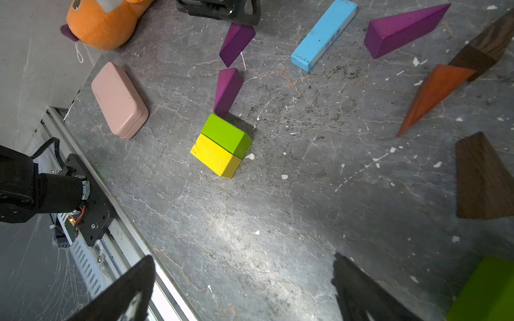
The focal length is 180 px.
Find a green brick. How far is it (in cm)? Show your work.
Location: (222, 132)
Edges: (205, 123), (247, 148)
Apparent size = √((247 - 205)² + (148 - 123)²) = 49 px
Actual size ≈ 6.5 cm
Depth = focal length × actual size / apparent size = 180 × 6.5 / 49 = 23.9 cm
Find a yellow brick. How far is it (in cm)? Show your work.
Location: (213, 155)
Edges: (194, 143), (235, 171)
Apparent size = √((235 - 194)² + (171 - 143)²) = 50 px
Actual size ≈ 6.4 cm
Depth = focal length × actual size / apparent size = 180 × 6.4 / 50 = 23.0 cm
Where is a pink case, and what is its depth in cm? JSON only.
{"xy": [124, 108], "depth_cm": 31.6}
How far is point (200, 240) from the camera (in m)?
0.246
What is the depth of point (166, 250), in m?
0.262
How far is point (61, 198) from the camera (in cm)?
30.1
